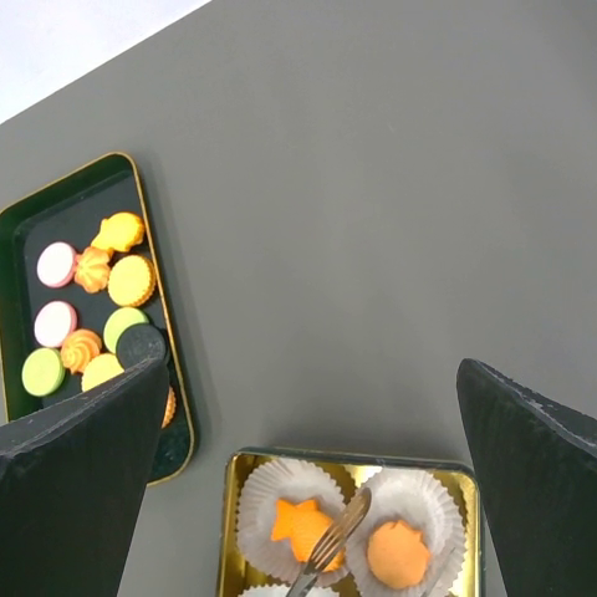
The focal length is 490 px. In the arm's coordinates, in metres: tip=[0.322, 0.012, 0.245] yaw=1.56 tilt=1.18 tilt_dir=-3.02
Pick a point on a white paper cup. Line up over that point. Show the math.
White paper cup: at (411, 496)
Where the gripper would land: (409, 414)
Offset right in the picture ≈ 0.000 m
Offset up in the picture ≈ -0.056 m
Picture right, in the arm's axes = (cos(yaw), sin(yaw)) = (cos(1.56), sin(1.56)) = (0.011, 1.000)
Picture up, in the arm's axes = (-sin(yaw), cos(yaw)) = (-1.000, 0.011)
Move = offset right × picture right + offset up × picture up = 0.000 × (0.011, 1.000) + (-0.056) × (-1.000, 0.011) = (0.056, -0.001) m
Goal = tip + move = (0.322, 0.012) + (0.056, -0.001) = (0.378, 0.011) m
Distance to move = √(0.056² + (-0.001)²) = 0.056 m
Lined up before moving (within 0.02 m)? 0.056 ≥ 0.02, so no
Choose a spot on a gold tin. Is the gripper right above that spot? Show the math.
Gold tin: at (350, 469)
Where the gripper would land: (409, 414)
Offset right in the picture ≈ -0.043 m
Offset up in the picture ≈ -0.038 m
Picture right, in the arm's axes = (cos(yaw), sin(yaw)) = (cos(1.56), sin(1.56)) = (0.011, 1.000)
Picture up, in the arm's axes = (-sin(yaw), cos(yaw)) = (-1.000, 0.011)
Move = offset right × picture right + offset up × picture up = -0.043 × (0.011, 1.000) + (-0.038) × (-1.000, 0.011) = (0.038, -0.043) m
Goal = tip + move = (0.322, 0.012) + (0.038, -0.043) = (0.360, -0.031) m
Distance to move = √(0.038² + (-0.043)²) = 0.057 m
Lined up (within 0.02 m)? 0.057 ≥ 0.02, so no
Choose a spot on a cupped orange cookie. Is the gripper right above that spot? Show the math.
Cupped orange cookie: at (131, 282)
Where the gripper would land: (409, 414)
Offset right in the picture ≈ -0.242 m
Offset up in the picture ≈ 0.118 m
Picture right, in the arm's axes = (cos(yaw), sin(yaw)) = (cos(1.56), sin(1.56)) = (0.011, 1.000)
Picture up, in the arm's axes = (-sin(yaw), cos(yaw)) = (-1.000, 0.011)
Move = offset right × picture right + offset up × picture up = -0.242 × (0.011, 1.000) + 0.118 × (-1.000, 0.011) = (-0.121, -0.241) m
Goal = tip + move = (0.322, 0.012) + (-0.121, -0.241) = (0.201, -0.229) m
Distance to move = √((-0.121)² + (-0.241)²) = 0.270 m
Lined up (within 0.02 m)? 0.270 ≥ 0.02, so no
